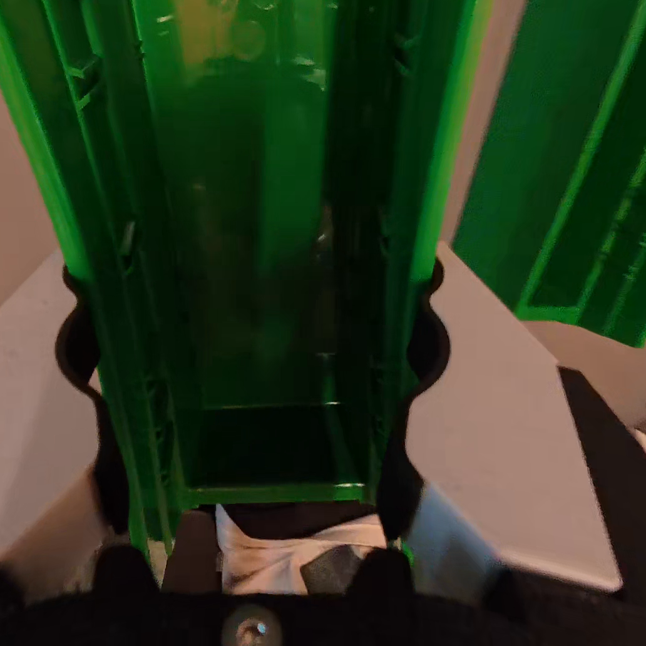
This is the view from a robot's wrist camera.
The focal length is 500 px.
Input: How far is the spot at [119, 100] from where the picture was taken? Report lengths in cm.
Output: 13.0 cm.
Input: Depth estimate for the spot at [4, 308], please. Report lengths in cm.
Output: 9.4 cm.
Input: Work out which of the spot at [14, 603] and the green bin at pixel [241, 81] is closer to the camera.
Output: The spot at [14, 603].
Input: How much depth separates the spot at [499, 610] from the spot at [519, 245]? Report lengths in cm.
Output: 25.3 cm.
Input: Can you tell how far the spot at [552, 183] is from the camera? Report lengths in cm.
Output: 29.5 cm.
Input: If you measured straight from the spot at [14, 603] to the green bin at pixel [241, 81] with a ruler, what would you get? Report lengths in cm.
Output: 15.4 cm.
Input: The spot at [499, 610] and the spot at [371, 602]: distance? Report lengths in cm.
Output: 2.0 cm.
